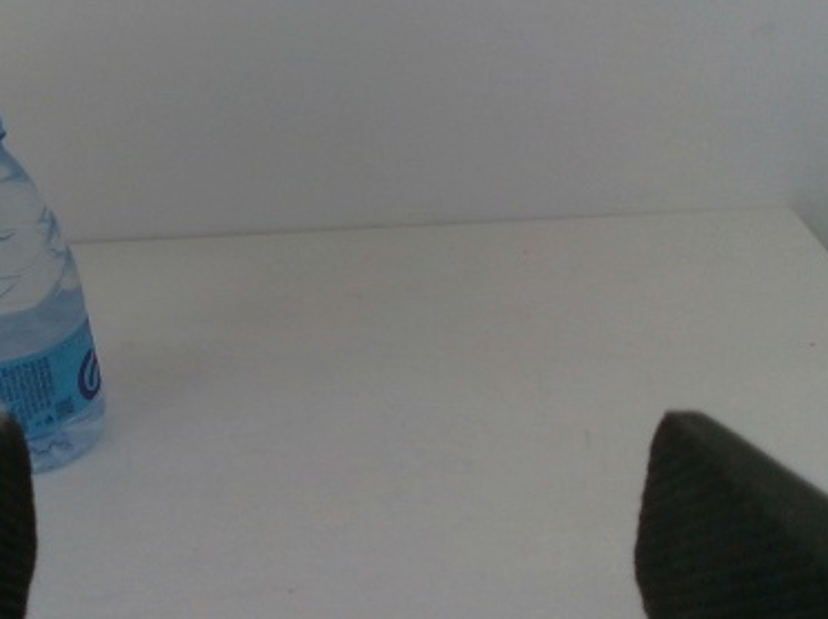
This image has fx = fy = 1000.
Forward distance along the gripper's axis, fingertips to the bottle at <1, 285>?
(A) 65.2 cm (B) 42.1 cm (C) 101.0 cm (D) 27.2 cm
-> (D)
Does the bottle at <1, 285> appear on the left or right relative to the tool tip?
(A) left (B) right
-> (A)
